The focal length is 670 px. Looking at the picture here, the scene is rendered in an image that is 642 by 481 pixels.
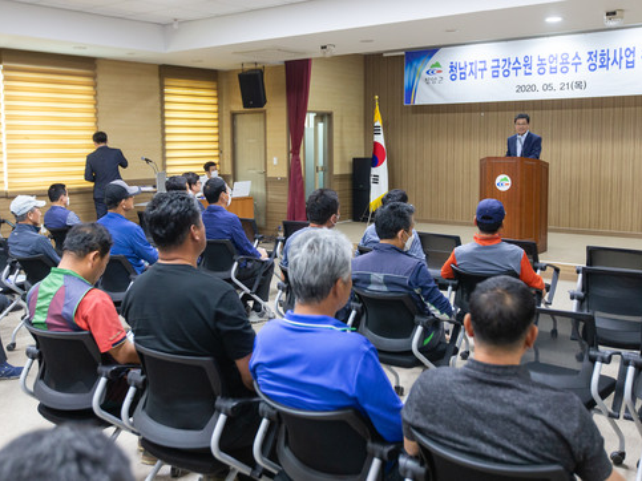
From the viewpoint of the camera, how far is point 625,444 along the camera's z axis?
3552 millimetres

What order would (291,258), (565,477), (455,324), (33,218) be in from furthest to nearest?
(33,218)
(455,324)
(291,258)
(565,477)

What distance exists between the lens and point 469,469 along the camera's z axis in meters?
1.71

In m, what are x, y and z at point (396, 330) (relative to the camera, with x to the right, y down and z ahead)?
(0.42, 0.50, 3.74)

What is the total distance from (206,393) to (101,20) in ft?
24.3

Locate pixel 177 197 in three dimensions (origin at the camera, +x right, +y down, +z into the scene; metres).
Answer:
(-0.59, -0.18, 2.74)

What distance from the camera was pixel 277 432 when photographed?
2.40 meters

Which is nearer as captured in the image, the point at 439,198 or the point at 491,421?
the point at 491,421

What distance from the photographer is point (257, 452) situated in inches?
92.2

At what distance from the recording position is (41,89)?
9256 mm

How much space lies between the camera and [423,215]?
11935mm

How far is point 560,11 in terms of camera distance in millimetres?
7030

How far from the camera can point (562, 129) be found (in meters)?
10.2

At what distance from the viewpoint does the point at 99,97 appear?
9.87 m

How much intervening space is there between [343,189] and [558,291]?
556cm

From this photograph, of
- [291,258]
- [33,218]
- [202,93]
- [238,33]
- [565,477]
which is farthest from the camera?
[202,93]

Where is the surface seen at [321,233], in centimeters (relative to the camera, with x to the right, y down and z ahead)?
(0, -3, 232)

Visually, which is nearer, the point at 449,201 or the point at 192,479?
the point at 192,479

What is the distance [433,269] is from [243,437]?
9.93ft

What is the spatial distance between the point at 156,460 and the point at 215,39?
22.2 ft

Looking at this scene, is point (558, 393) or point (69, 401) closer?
point (558, 393)

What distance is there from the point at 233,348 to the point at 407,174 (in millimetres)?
9876

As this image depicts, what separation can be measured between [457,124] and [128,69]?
17.7ft
